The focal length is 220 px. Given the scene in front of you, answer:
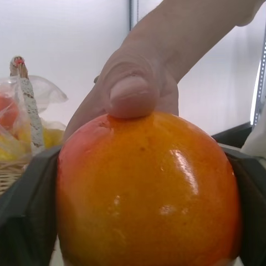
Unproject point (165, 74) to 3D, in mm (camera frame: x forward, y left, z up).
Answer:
(184, -27, 49)

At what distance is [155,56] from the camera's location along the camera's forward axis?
177 mm

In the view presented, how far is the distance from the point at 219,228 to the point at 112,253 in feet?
0.10

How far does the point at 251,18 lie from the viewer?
25.1cm

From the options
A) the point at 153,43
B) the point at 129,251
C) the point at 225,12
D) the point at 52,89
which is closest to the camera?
the point at 129,251

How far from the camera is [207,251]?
6.3 centimetres

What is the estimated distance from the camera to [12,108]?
1.091 ft

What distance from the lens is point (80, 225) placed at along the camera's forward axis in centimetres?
6.5

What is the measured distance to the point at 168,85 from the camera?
0.585ft

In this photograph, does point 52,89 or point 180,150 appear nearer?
point 180,150

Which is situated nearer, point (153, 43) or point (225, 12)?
point (153, 43)

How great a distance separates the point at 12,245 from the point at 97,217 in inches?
0.99

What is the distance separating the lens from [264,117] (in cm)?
55.9

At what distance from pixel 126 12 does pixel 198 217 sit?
853 mm

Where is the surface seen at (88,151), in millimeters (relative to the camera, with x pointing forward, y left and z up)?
(71, 15, -6)

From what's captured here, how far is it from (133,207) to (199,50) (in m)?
0.20

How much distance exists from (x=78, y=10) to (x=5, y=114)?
48.6cm

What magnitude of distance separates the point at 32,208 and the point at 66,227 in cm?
1.4

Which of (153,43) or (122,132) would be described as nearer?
(122,132)

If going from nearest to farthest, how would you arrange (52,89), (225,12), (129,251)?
(129,251), (225,12), (52,89)

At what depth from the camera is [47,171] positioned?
71mm

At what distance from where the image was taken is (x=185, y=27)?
20.3 centimetres

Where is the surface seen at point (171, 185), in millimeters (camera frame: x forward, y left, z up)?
(64, -11, -15)
